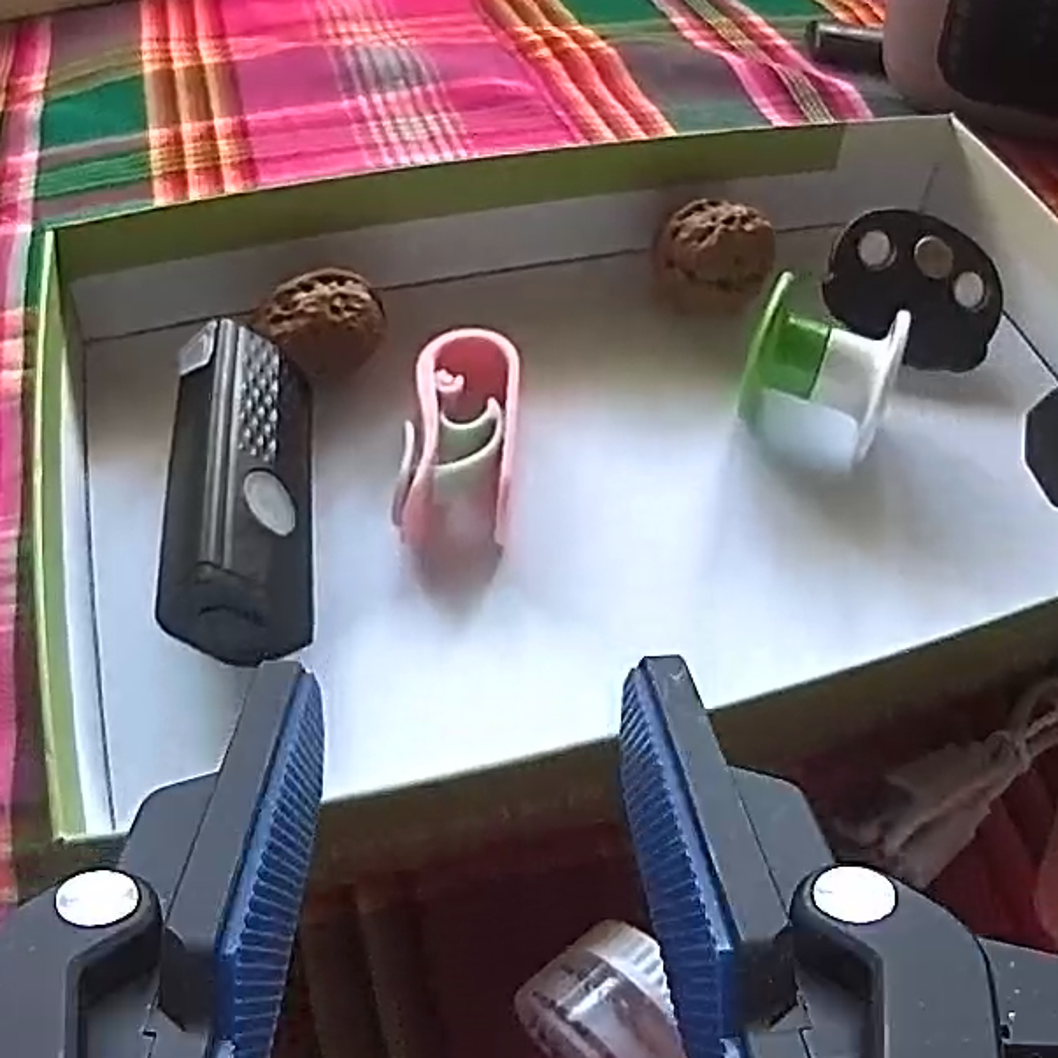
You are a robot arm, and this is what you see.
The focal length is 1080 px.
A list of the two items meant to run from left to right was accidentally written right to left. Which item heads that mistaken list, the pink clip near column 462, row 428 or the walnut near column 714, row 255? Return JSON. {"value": "the walnut"}
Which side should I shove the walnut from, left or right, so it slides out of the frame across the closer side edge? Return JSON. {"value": "left"}
